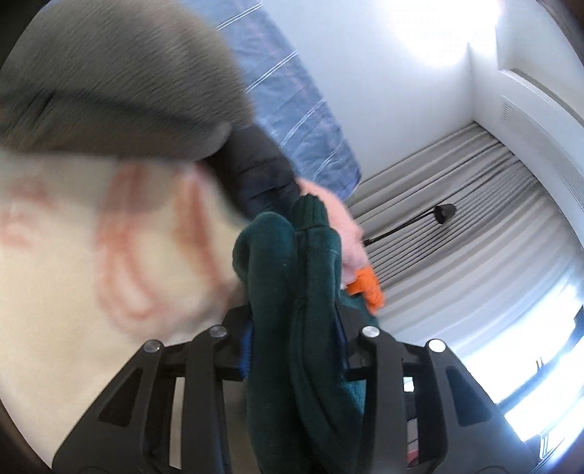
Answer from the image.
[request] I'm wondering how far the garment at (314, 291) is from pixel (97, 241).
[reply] about 0.15 m
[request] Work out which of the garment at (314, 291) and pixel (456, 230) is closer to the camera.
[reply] the garment at (314, 291)
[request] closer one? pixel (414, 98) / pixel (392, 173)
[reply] pixel (414, 98)
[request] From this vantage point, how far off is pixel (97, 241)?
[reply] about 0.11 m
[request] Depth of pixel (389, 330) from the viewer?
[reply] about 1.31 m
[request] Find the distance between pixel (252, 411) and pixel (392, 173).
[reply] about 2.06 m
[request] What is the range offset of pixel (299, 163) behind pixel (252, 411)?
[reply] about 1.08 m
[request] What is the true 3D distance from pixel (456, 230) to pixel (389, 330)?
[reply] about 0.86 m
